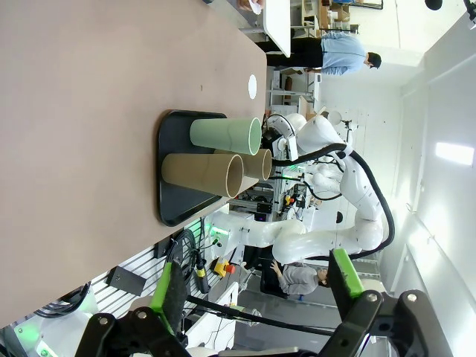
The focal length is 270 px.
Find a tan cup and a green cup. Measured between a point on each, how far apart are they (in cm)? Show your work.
Tan cup: at (213, 174), depth ≈ 49.9 cm
Green cup: at (236, 135), depth ≈ 58.4 cm
Gap across the image ≈ 9.7 cm
Depth gap = 58.4 − 49.9 = 8.5 cm
Straight-line distance = √(gap across the image² + depth gap²) = √(9.7² + 8.5²) = 12.9 cm
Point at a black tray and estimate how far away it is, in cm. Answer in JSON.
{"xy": [179, 202], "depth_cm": 64.1}
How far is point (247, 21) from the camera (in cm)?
296.0
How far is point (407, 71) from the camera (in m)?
3.777
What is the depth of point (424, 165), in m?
3.500
